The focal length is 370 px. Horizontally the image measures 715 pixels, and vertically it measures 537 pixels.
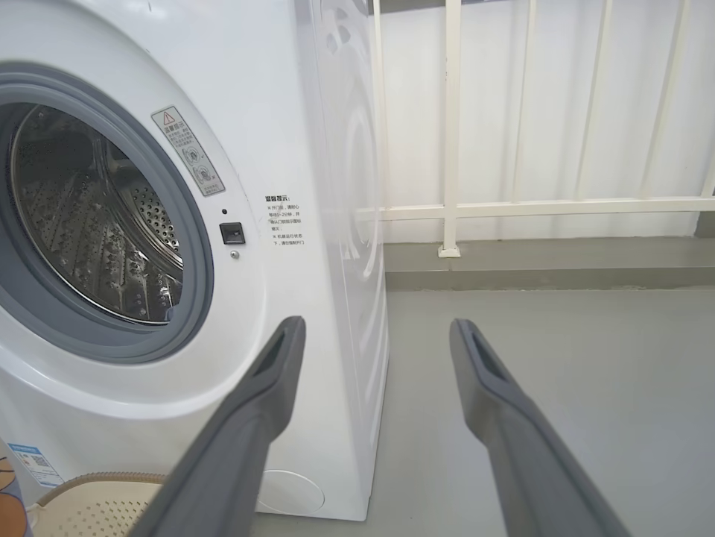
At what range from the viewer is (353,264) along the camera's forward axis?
425mm

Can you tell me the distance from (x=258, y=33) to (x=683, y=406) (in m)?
0.86

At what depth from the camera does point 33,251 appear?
479mm

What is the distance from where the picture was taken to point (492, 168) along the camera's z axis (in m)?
1.01

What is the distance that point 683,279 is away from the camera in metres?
0.93

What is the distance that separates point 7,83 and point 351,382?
0.43 m

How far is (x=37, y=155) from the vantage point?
1.545 feet

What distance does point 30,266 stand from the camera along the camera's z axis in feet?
1.55

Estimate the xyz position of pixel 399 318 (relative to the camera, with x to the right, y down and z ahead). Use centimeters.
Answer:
(11.3, 13.4, 97.4)

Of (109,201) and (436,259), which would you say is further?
(436,259)

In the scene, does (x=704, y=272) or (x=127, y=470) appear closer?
(x=127, y=470)

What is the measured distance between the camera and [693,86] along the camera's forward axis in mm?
852

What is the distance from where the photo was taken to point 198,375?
438mm

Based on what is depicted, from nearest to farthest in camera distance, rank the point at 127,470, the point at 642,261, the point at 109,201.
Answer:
1. the point at 127,470
2. the point at 109,201
3. the point at 642,261

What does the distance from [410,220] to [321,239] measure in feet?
2.79

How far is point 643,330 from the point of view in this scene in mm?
816

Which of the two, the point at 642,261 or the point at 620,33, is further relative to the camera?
the point at 642,261

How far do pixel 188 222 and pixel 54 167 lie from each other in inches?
12.88

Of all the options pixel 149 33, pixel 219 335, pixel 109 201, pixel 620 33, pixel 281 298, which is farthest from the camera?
pixel 620 33

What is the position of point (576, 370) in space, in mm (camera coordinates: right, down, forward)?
(451, 210, 738)

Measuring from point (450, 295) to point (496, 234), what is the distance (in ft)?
0.90

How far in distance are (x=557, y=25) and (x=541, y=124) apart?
228mm

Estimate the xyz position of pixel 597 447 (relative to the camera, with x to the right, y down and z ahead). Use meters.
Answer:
(0.394, 0.295, 0.581)
